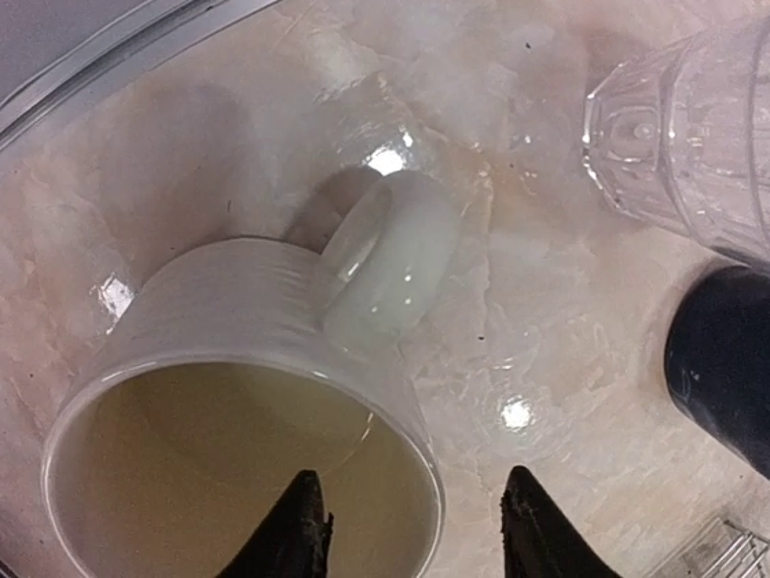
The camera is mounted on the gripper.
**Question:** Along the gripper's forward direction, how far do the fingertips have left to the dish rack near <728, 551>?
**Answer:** The dish rack near <728, 551>: 7.9 cm.

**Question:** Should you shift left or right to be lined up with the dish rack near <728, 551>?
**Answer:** Right, judging by the image.

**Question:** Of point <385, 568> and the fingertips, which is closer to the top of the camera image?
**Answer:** The fingertips are closer to the top edge than point <385, 568>.

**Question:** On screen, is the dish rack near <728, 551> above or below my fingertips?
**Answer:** The dish rack near <728, 551> appears below the fingertips in the image.

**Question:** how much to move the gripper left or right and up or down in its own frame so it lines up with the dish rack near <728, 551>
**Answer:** Go 25.8 cm to the right and 25.4 cm down.

